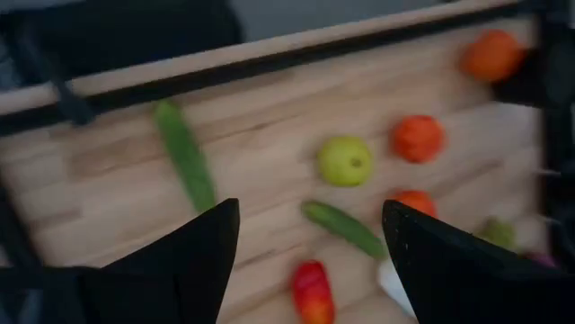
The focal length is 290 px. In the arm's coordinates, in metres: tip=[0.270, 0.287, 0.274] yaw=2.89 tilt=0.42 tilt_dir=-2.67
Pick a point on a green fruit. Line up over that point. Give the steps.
Green fruit: at (344, 157)
Where the gripper would land: (228, 164)
Gap right in the image ≈ 0.138 m
Gap up in the image ≈ 0.009 m
Image right, in the arm's axes = (cos(yaw), sin(yaw)) = (cos(2.89), sin(2.89)) = (-0.969, 0.249)
Image up, in the arm's axes = (-sin(yaw), cos(yaw)) = (-0.249, -0.969)
Move = gap right × image right + gap up × image up = 0.138 × (-0.969, 0.249) + 0.009 × (-0.249, -0.969) = (-0.136, 0.026) m
New position = tip + move = (0.270, 0.287) + (-0.136, 0.026) = (0.134, 0.313) m
Length of the move = √((-0.136)² + 0.026²) = 0.138 m
Lined up already (within 0.02 m)? 0.138 ≥ 0.02, so no
